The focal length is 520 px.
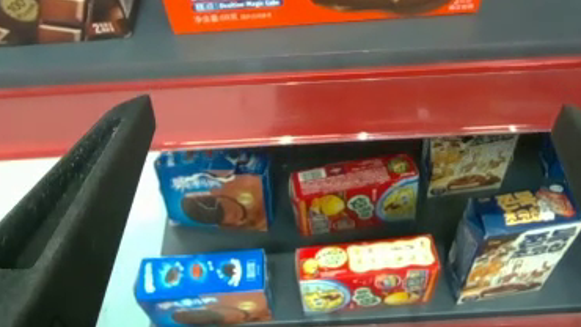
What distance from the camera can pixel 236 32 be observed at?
0.890 feet

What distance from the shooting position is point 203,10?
10.36 inches

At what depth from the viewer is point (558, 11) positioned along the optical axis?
10.28 inches

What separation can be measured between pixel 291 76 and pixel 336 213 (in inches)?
14.43

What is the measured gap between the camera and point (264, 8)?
10.35 inches

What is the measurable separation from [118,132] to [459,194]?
0.571 meters

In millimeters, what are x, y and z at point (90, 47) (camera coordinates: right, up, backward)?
(-108, 62, -278)

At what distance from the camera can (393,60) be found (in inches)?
9.99

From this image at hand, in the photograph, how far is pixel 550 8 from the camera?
0.864ft

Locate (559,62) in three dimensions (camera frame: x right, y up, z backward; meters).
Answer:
(0.133, 0.050, -0.245)

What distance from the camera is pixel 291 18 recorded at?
0.267 m

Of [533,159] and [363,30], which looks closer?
[363,30]

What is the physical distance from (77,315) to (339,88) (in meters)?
0.185

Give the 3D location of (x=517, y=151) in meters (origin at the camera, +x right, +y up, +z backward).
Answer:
(0.294, 0.015, -0.648)

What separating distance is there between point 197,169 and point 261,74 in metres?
0.338

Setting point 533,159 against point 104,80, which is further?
point 533,159

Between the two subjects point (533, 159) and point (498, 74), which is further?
point (533, 159)

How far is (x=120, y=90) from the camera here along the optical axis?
10.41 inches

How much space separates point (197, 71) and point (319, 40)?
0.065m

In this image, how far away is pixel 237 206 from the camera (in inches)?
24.28

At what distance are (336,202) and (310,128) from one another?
32.9cm
